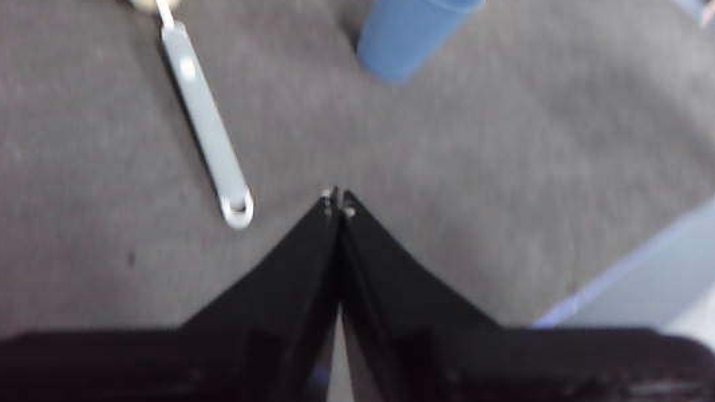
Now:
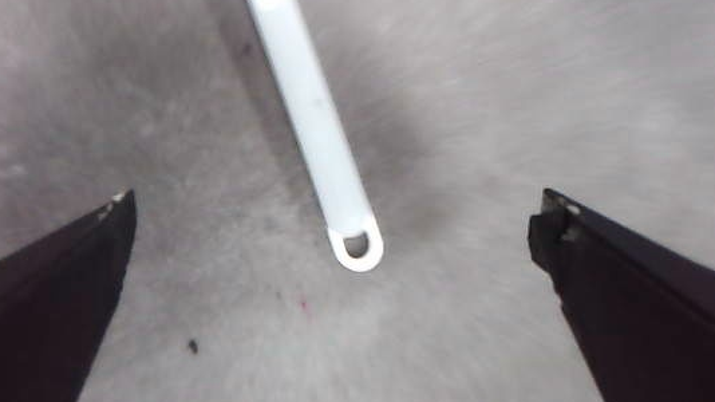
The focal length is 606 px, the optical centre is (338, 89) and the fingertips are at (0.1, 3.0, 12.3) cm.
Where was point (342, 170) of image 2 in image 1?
[230, 165]
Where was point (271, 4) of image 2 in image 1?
[189, 77]
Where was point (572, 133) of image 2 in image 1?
[367, 168]
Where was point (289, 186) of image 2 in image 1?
[195, 178]
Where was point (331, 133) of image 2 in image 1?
[224, 145]
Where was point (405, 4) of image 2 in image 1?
[269, 93]
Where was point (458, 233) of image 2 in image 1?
[298, 213]
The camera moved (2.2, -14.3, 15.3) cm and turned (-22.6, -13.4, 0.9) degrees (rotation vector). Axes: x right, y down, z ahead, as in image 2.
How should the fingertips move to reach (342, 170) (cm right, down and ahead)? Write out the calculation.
Same point in image 1: (230, 165)
Lens distortion: small
Corrected for the turn = (230, 165) rotated by (22.6, 13.4, -0.9) degrees = (373, -78)
Disparity in y = -78 - 170 = -248 px
Pixels from centre = -78 - 89 = -167 px
Depth = (focal length × move down - pixels from centre × move ahead) / disparity = (606 × (-14.3) - (-167) × 15.3) / (-248) = (-8665.8 - (-2555.1)) / (-248) = -6110.7 / (-248) = 24.6 cm
Right of the camera = (x - centre x) × depth / focal length = (342 - 338) × 24.6 / 606 = 0.2 cm
Down from the camera = (y - centre y) × depth / focal length = (170 - 89) × 24.6 / 606 = 3.3 cm
From the fingertips = (right, down, depth) - fingertips = (0.2, 3.3, 24.6) - (0.1, 3.0, 12.3) = (0.1, 0.3, 12.3) cm
Would closing now pinch that exact spot? no
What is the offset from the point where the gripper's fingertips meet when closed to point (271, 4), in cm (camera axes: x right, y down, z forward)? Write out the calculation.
Same point in image 1: (189, 77)
Lens distortion: small
Corrected for the turn = (189, 77) rotated by (22.6, 13.4, -0.9) degrees = (327, -173)
Disparity in y = -173 - 4 = -177 px
Pixels from centre = -173 - 89 = -262 px
Depth = (focal length × move down - pixels from centre × move ahead) / disparity = (606 × (-14.3) - (-262) × 15.3) / (-177) = (-8665.8 - (-4008.6)) / (-177) = -4657.2 / (-177) = 26.3 cm
Right of the camera = (x - centre x) × depth / focal length = (271 - 338) × 26.3 / 606 = -2.9 cm
Down from the camera = (y - centre y) × depth / focal length = (4 - 89) × 26.3 / 606 = -3.7 cm
From the fingertips = (right, down, depth) - fingertips = (-2.9, -3.7, 26.3) - (0.1, 3.0, 12.3) = (-3.0, -6.7, 14.0) cm
Would closing now pinch that exact spot? no
